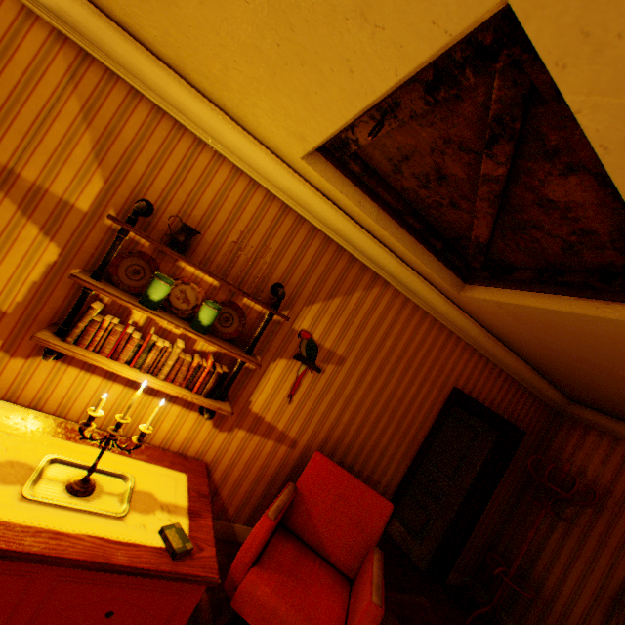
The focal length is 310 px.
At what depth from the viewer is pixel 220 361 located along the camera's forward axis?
2699mm

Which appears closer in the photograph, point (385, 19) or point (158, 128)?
point (385, 19)

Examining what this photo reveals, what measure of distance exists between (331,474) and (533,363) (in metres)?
2.96

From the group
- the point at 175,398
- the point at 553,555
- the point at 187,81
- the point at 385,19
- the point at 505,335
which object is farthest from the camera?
the point at 553,555

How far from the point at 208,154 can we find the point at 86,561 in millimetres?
2571

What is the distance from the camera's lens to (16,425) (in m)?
2.02

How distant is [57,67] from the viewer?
198 centimetres

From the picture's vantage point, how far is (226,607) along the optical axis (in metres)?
2.20

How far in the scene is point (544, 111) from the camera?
51.0 inches

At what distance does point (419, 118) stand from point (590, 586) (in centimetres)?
552

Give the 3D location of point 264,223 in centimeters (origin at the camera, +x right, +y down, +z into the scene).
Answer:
(-41, -75, 263)

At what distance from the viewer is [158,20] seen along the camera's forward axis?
5.63 feet

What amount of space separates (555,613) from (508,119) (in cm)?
562

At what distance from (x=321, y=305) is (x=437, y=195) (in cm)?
133

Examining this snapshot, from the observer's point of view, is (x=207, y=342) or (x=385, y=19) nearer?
(x=385, y=19)

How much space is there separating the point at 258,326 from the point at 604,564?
5003 millimetres

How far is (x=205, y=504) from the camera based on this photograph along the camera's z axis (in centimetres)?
229

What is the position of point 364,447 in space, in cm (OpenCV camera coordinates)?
(58, 151, 348)

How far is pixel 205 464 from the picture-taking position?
108 inches

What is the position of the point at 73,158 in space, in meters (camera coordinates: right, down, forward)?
(-1.59, -1.03, 2.09)

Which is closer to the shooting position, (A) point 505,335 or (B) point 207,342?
(B) point 207,342

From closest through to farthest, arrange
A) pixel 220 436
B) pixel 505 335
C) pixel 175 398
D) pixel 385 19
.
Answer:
pixel 385 19 → pixel 175 398 → pixel 220 436 → pixel 505 335

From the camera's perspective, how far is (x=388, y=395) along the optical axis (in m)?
3.48
